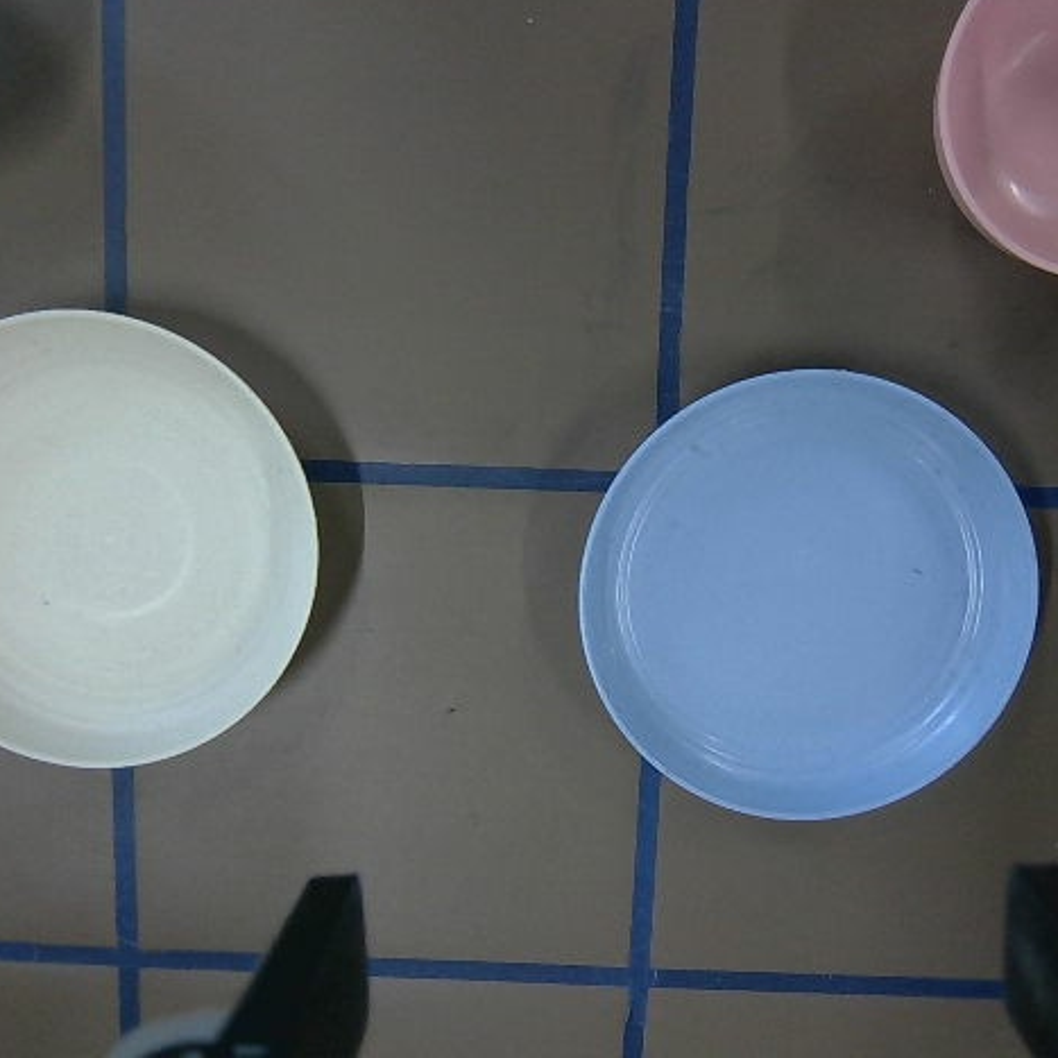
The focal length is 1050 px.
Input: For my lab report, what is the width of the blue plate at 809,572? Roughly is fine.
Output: 200 millimetres
